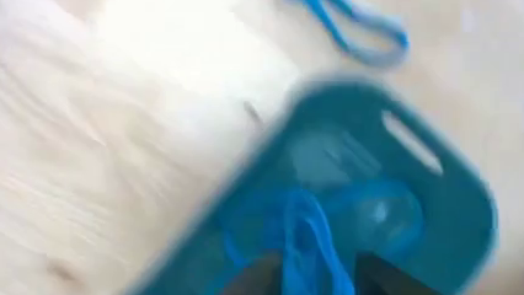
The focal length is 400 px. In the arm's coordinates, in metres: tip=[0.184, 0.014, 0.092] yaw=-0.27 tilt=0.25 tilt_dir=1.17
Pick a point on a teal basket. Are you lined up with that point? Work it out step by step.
Teal basket: pixel (449, 213)
Where the gripper would land: (299, 210)
Error right in the picture ≈ 0.068 m
Error up in the picture ≈ 0.002 m
Picture right, in the arm's axes = (cos(yaw), sin(yaw)) = (cos(-0.27), sin(-0.27)) = (0.964, -0.267)
Picture up, in the arm's axes = (-sin(yaw), cos(yaw)) = (0.267, 0.964)
Move = error right * picture right + error up * picture up = 0.068 * (0.964, -0.267) + 0.002 * (0.267, 0.964) = (0.066, -0.016) m
New position = tip + move = (0.184, 0.014) + (0.066, -0.016) = (0.250, -0.002) m
Distance to move = sqrt(0.066^2 + (-0.016)^2) = 0.068 m
Lined up (within 0.02 m)? 0.068 >= 0.02, so no
